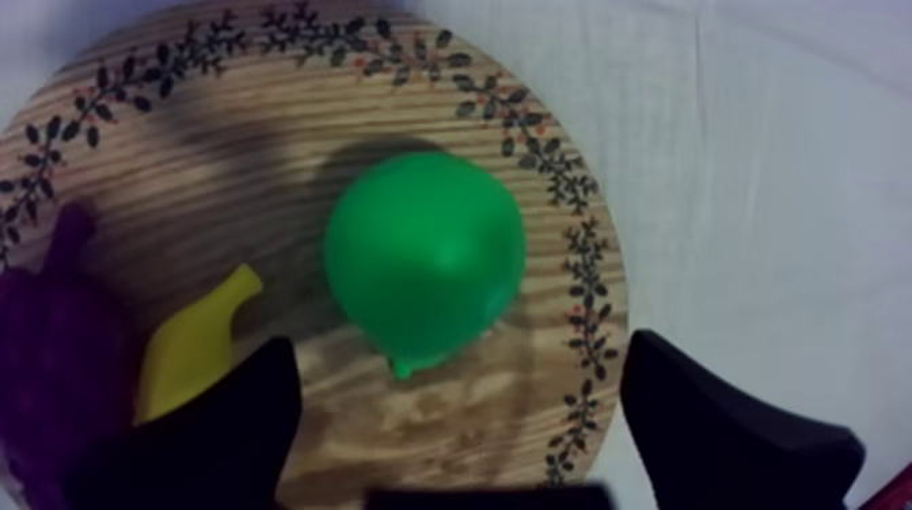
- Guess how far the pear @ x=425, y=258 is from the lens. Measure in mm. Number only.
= 169
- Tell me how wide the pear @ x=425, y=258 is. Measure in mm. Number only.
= 71
